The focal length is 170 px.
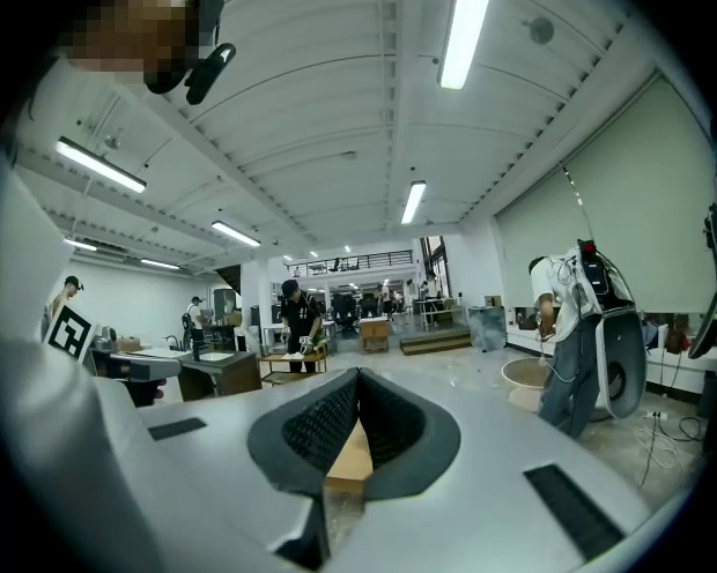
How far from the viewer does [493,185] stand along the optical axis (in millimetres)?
2289

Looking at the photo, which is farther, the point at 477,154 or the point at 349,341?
the point at 349,341

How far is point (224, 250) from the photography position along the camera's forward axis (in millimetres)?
3582

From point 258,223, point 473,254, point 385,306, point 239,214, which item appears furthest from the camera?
point 385,306

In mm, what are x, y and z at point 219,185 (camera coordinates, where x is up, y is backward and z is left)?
(1365, -1793, 1896)

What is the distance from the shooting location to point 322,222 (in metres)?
3.412

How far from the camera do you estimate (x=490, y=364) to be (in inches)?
82.85

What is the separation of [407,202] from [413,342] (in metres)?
2.832

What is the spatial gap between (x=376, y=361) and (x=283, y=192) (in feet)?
10.866

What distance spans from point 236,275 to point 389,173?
484.1 centimetres

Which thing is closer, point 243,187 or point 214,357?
point 214,357

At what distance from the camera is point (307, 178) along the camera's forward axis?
6.849ft

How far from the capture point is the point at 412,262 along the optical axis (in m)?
5.577

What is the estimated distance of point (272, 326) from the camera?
4083mm

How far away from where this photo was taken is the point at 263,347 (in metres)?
4.033

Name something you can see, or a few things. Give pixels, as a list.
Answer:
- tabletop (353, 455)

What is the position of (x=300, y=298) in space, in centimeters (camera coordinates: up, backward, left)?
(-13.6, -189.3, 65.4)

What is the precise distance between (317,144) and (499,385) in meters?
3.422
